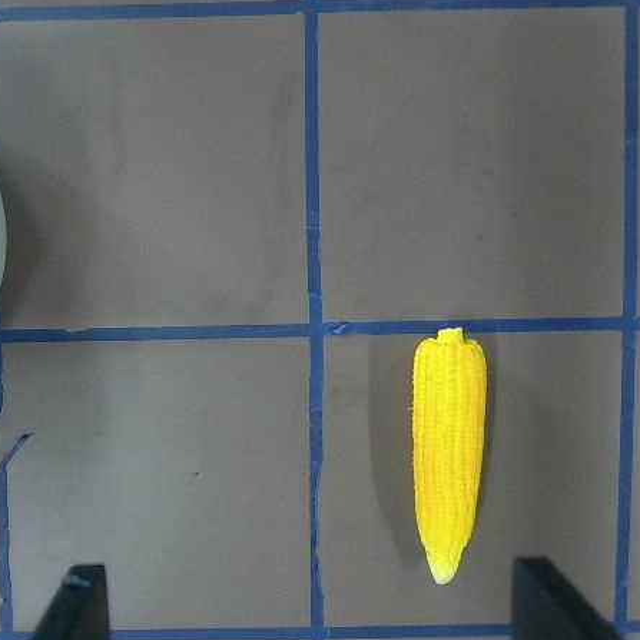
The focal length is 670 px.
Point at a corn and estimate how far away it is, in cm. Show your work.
Pixel: (448, 367)
Endpoints: (444, 583), (451, 330)
Size in the image = √((451 − 444)² + (583 − 330)²) = 253 px
True size ≈ 18.6 cm
Depth = focal length × true size ÷ size in the image = 670 × 18.6 ÷ 253 = 49.3 cm
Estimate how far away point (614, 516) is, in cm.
50.9
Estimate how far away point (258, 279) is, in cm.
49.8
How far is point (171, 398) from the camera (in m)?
0.51
